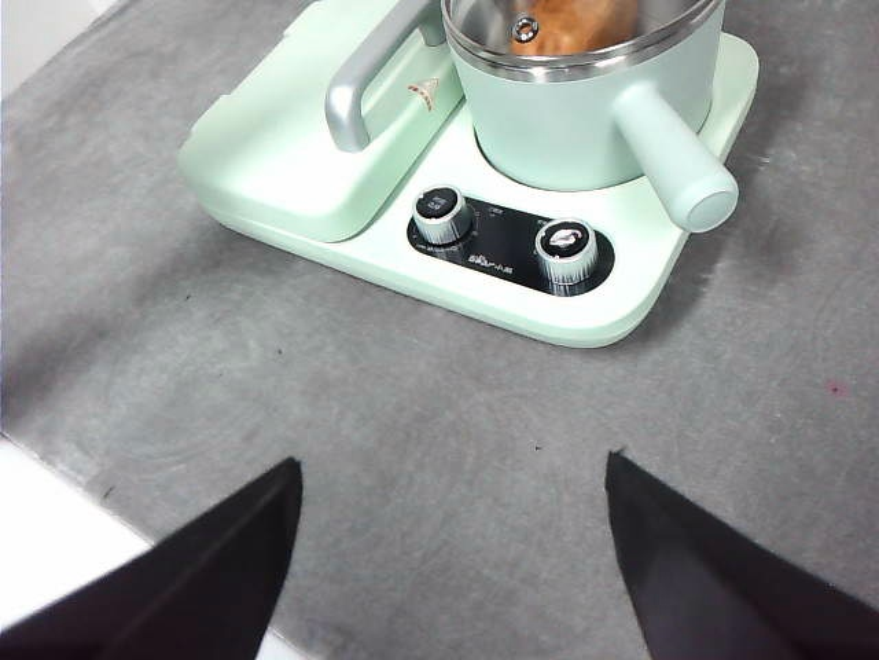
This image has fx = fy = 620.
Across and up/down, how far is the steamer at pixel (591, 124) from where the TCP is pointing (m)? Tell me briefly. Go 0.074 metres to the right and 0.054 metres up.
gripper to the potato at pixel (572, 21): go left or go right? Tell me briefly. Pretty sure it's right.
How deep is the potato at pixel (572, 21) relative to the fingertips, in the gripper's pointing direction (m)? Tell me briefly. Close to 0.271 metres.
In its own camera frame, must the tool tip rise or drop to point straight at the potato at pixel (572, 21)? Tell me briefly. Up, as the camera sees it.
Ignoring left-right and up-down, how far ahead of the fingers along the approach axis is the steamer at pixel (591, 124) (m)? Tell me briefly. 0.242 metres or so.
